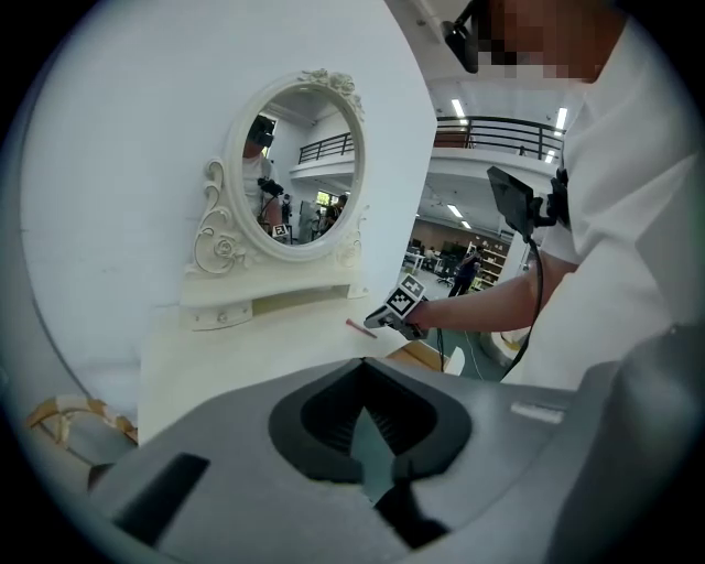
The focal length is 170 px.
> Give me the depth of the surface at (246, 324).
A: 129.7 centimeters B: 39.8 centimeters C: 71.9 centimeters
B
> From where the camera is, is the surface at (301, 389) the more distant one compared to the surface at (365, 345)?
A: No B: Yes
A
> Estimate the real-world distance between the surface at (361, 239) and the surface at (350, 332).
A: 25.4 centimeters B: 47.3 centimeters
B
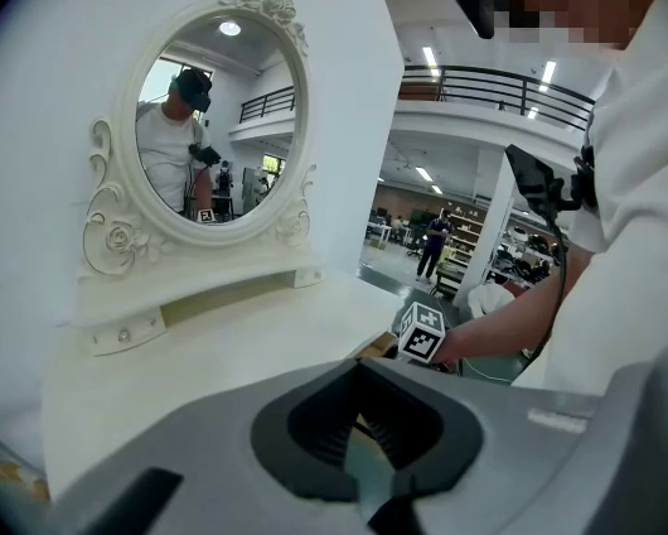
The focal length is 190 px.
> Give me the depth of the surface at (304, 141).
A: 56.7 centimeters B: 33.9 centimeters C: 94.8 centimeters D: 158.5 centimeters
A
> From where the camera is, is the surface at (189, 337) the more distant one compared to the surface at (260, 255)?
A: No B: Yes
A
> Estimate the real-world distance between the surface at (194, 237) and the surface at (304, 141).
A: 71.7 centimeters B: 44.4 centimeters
B
